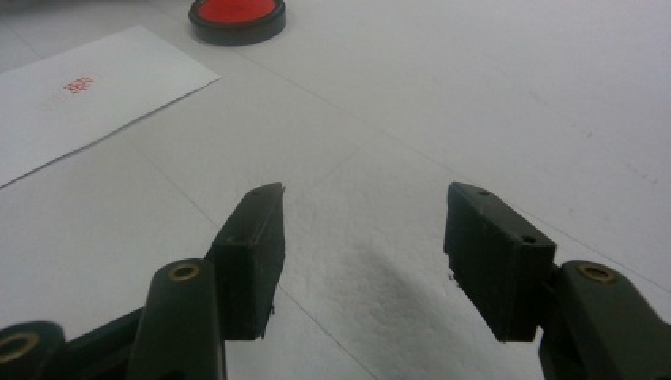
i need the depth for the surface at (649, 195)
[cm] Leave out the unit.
15.0

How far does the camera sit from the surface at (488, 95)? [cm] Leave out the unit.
19.8

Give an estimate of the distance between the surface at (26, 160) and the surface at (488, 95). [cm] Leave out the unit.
24.4

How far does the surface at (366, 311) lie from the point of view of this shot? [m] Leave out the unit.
0.118

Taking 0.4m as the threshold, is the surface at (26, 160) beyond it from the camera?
no

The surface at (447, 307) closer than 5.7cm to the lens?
no

